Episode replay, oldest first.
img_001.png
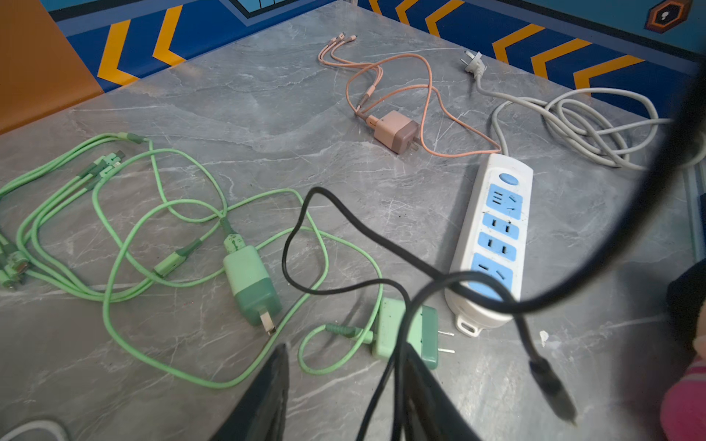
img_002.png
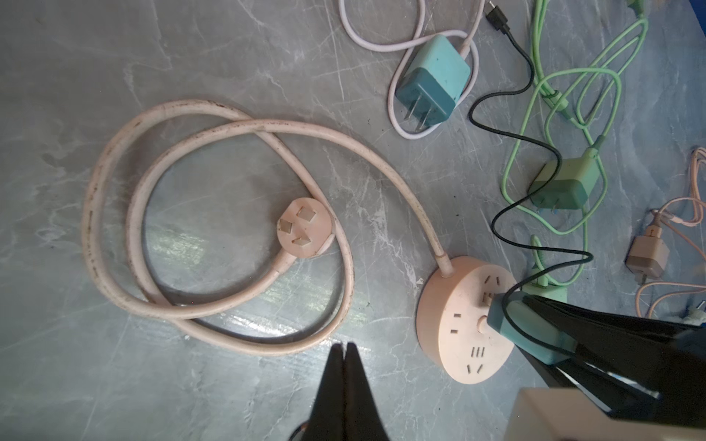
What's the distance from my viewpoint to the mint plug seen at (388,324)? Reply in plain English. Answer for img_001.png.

Its depth is about 186 millimetres.

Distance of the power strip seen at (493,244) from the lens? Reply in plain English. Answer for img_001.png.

Roughly 227 millimetres.

